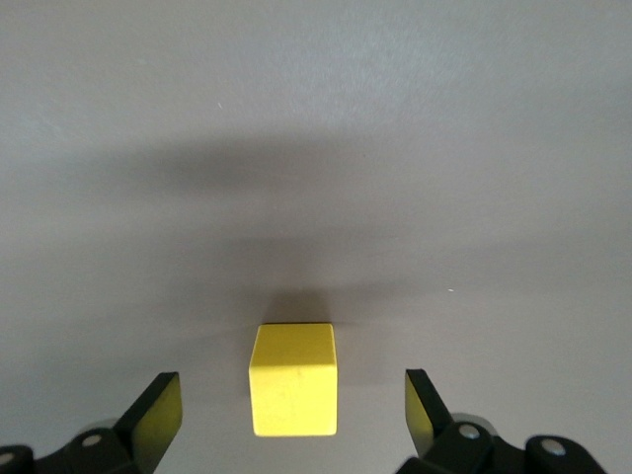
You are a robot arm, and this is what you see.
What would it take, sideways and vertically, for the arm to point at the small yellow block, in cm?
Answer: Left: 0.3 cm, then down: 2.2 cm.
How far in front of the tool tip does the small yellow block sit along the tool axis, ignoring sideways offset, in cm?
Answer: 4.3 cm.
